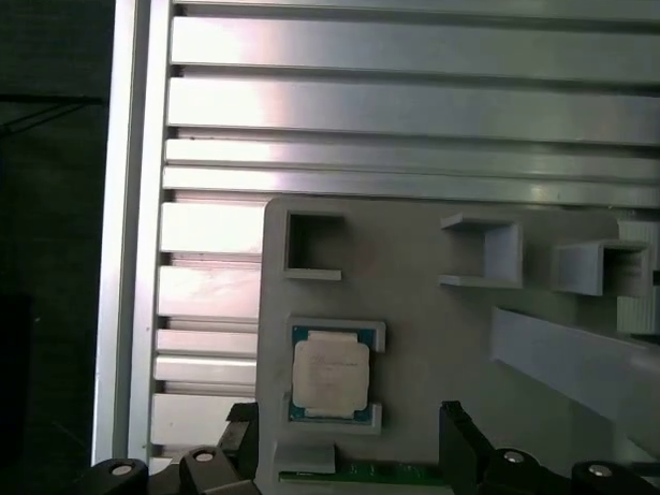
Question: Determine the distance from the spot at pixel <103, 354> to the cpu at <327, 374>. No need to be exact.
Answer: About 141 mm, straight-line.

Question: What's the depth to the cpu at <327, 374>? No need to be exact.
Answer: Roughly 242 mm.

Question: What's the camera's distance to the spot at pixel <229, 486>? No need to be exact.
Answer: Around 91 mm.

Question: distance the spot at pixel <229, 486> and the spot at pixel <44, 249>
No need to be exact.
Answer: I'd say 1259 mm.

Question: What's the distance from my viewpoint to the spot at pixel <103, 354>? No need to be exact.
Answer: It's roughly 261 mm from the lens.

Question: Please estimate how far the spot at pixel <573, 23> lies from the spot at pixel <292, 51>. No need to be exact.
Answer: Close to 181 mm.

Question: Looking at this photo, what's the depth of the spot at pixel <292, 51>? No need to be exact.
Answer: Roughly 269 mm.

